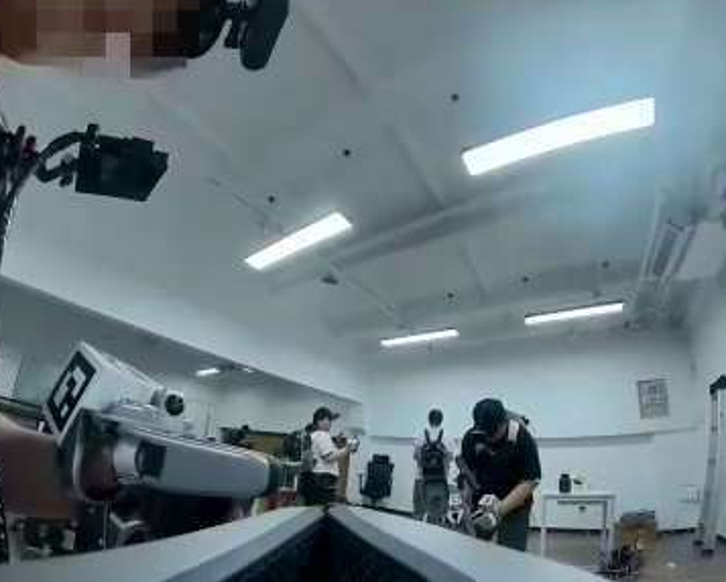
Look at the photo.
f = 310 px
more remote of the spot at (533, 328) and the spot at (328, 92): The spot at (533, 328).
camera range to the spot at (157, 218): 3.17 m.
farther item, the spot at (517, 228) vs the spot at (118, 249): The spot at (517, 228).
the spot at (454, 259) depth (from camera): 3.99 m.
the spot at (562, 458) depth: 3.93 m.
